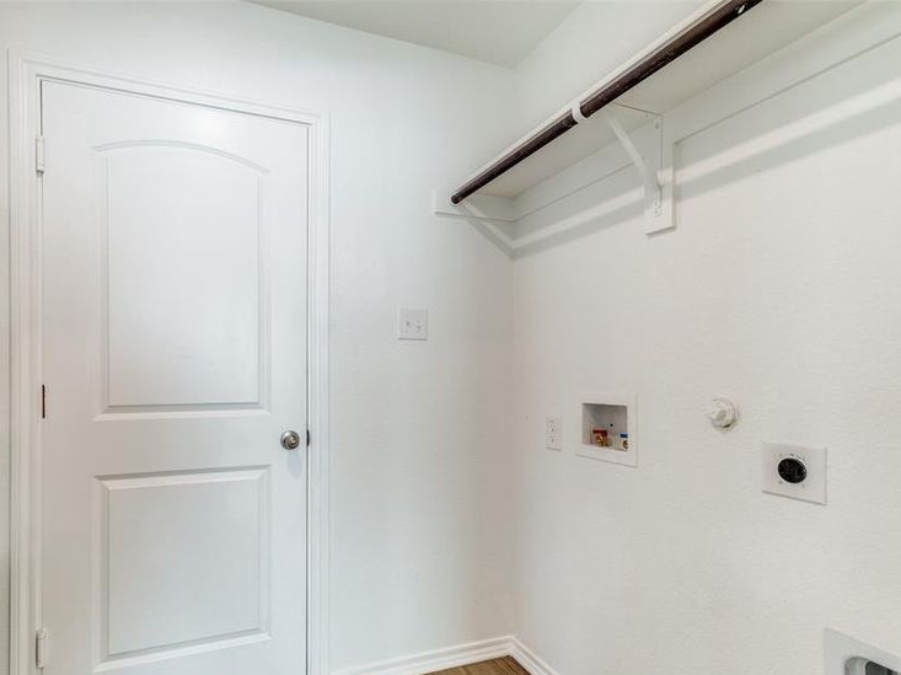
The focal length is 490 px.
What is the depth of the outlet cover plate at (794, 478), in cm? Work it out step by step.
Opposite edges: (762, 474), (826, 474)
True span ~ 13.7 cm
Span in the image = 826 - 762 = 64 px
Distance from the camera = focal length * true span / span in the image = 490 * 13.7 / 64 = 104.9 cm
